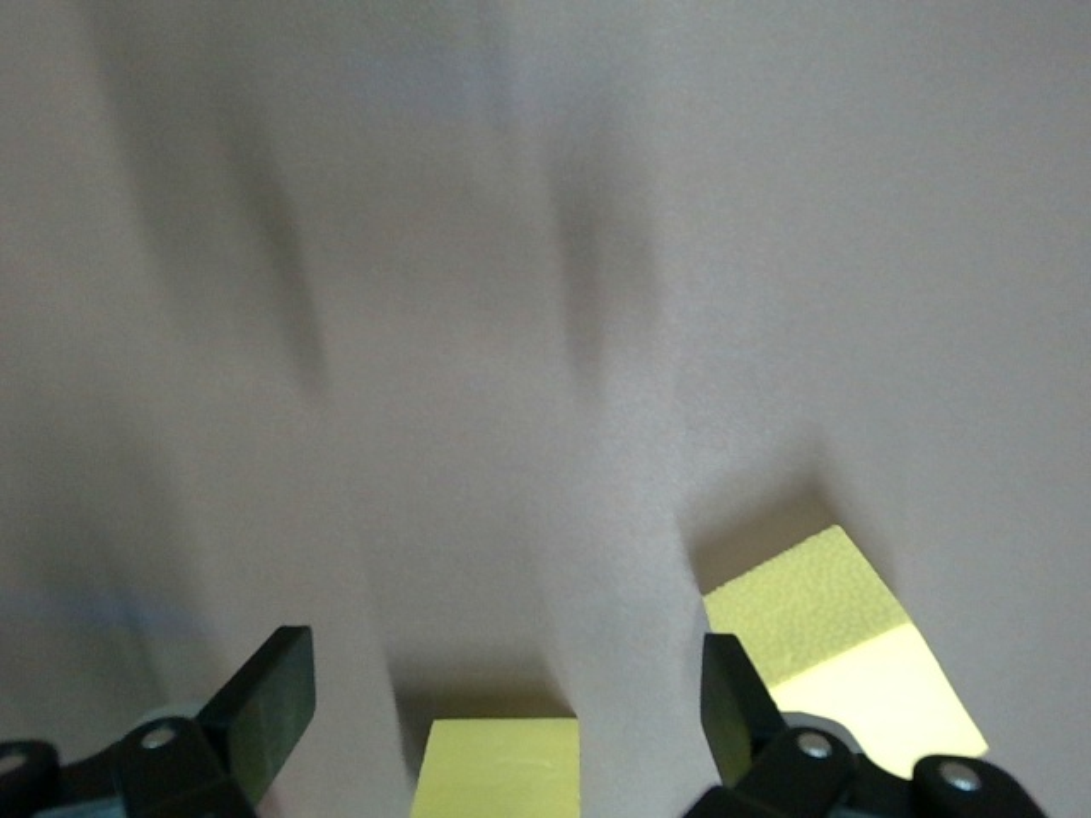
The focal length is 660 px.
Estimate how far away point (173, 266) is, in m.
0.219
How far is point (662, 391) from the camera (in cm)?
23.2
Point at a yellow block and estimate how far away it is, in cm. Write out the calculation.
Pixel: (490, 767)
Endpoints: (421, 768), (578, 768)
Apparent size = 578 - 421 = 157 px
Real size ≈ 6.3 cm
Distance = focal length · real size / apparent size = 660 · 6.3 / 157 = 26.5 cm
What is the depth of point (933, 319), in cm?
22.1
